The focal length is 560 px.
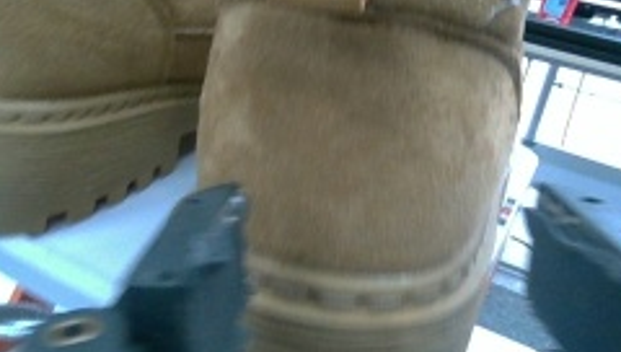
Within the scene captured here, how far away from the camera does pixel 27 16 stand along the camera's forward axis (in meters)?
0.18

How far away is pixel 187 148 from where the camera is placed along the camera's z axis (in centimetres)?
27.0

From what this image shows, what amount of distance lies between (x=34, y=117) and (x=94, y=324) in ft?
0.46

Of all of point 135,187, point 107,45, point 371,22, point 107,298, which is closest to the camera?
point 371,22

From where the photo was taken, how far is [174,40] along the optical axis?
0.22 m

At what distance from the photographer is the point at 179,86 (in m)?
0.24

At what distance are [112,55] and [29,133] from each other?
0.04 m

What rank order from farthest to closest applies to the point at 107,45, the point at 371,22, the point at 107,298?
1. the point at 107,45
2. the point at 107,298
3. the point at 371,22

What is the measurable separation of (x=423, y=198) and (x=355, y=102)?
0.091 ft

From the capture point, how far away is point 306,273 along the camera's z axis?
5.31 inches

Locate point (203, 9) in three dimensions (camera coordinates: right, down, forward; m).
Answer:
(-0.041, -0.065, 0.222)

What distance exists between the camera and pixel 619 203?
1.57m

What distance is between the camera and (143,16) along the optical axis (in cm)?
20.2

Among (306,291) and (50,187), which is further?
(50,187)

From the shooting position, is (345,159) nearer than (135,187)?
Yes

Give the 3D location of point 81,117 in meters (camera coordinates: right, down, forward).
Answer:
(-0.079, -0.020, 0.199)

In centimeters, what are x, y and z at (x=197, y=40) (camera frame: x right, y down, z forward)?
(-4.5, -5.4, 22.9)

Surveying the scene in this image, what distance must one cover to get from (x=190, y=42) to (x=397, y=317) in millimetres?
144

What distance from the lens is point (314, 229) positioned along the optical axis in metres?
0.14

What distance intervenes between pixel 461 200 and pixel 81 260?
0.13 metres

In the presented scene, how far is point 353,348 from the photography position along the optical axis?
13.3cm

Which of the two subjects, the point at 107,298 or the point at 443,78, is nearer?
the point at 443,78
